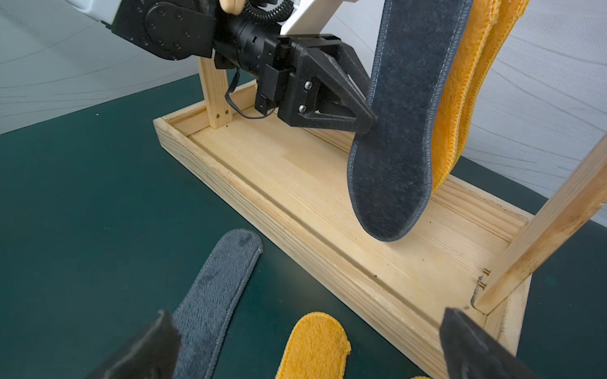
The estimated depth of the grey insole at pixel 409,103 from the camera is 20.4cm.
The camera sees the spot at 366,243 at a depth of 38.8cm.
Going straight from the grey insole at pixel 409,103 to the spot at 159,334 covers 20.0cm.
The real-world distance between the spot at 462,5 and the spot at 357,203 is approximately 18.6cm.
